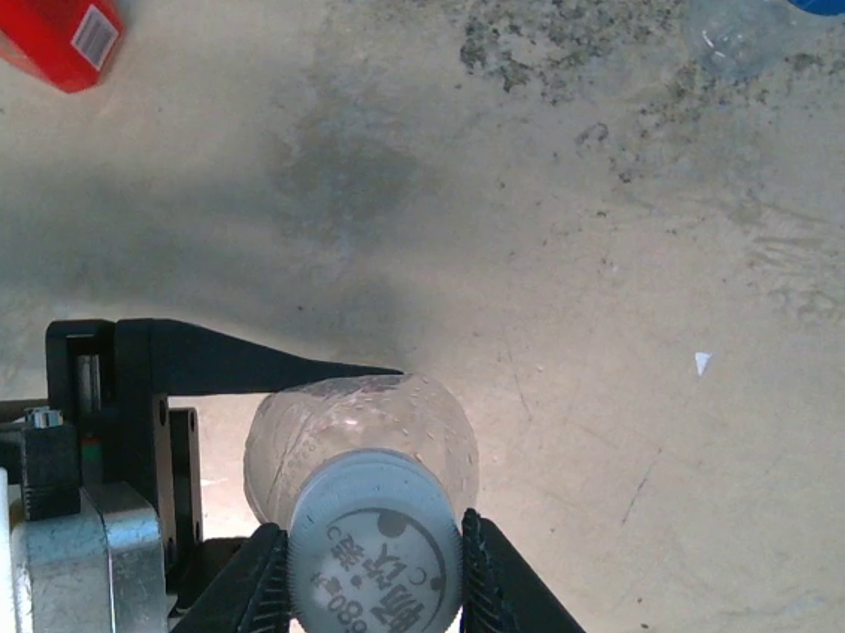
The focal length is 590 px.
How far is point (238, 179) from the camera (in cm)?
35.0
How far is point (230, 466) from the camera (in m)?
0.352
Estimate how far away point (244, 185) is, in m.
0.351
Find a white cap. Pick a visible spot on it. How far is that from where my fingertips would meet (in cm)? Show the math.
Where the fingertips would meet: at (376, 552), depth ≈ 9.6 cm
White cap: at (372, 536), depth ≈ 9.1 cm
Ahead = object depth − fingertip depth = 9.1 − 9.6 = -0.5 cm
Right of the fingertips ≈ -0.1 cm
Down from the fingertips ≈ -0.4 cm
Straight-line distance = √(ahead² + right² + down²) = √((-0.5)² + (-0.1)² + (-0.4)²) = 0.6 cm
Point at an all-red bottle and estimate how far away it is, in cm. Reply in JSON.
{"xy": [60, 39], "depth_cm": 29.9}
